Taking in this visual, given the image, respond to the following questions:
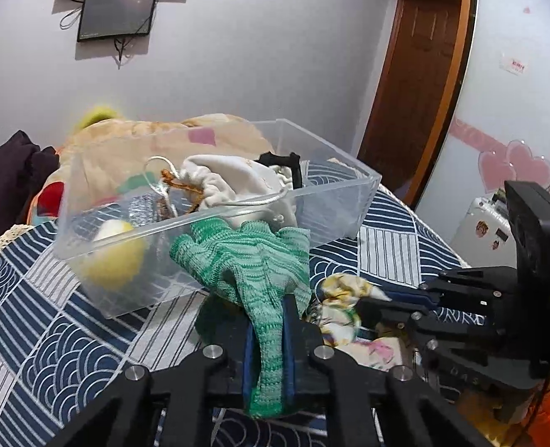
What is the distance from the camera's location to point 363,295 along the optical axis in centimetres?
17.1

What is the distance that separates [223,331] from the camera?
91 millimetres

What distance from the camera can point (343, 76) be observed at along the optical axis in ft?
6.089

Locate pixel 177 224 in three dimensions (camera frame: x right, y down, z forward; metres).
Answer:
(-0.054, 0.000, 0.135)

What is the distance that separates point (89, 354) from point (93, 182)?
0.574 feet

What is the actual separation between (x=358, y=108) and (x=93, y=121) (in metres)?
2.175

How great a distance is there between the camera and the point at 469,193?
40.75 inches

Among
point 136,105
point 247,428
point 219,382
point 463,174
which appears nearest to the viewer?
point 219,382

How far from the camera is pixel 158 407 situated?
5.9 centimetres

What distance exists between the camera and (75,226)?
13.8 cm

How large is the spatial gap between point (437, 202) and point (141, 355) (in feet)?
4.904

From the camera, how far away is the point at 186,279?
0.558ft

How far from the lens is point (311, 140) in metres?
0.283

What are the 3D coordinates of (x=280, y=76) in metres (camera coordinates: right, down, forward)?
(0.045, -1.037, 1.585)

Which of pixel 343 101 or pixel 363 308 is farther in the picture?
pixel 343 101

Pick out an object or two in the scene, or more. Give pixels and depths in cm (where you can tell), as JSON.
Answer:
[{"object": "green knitted cloth", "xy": [252, 261], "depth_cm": 11.7}, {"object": "wooden door", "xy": [411, 86], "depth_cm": 173.7}, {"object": "clear plastic bin", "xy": [335, 202]}, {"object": "yellow ball", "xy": [114, 256], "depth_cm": 12.2}, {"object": "white drawstring bag", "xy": [236, 182], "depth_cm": 19.9}, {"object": "beige blanket", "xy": [136, 140], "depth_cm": 23.0}]

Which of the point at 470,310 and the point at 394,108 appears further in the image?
the point at 394,108

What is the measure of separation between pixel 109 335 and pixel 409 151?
7.499ft
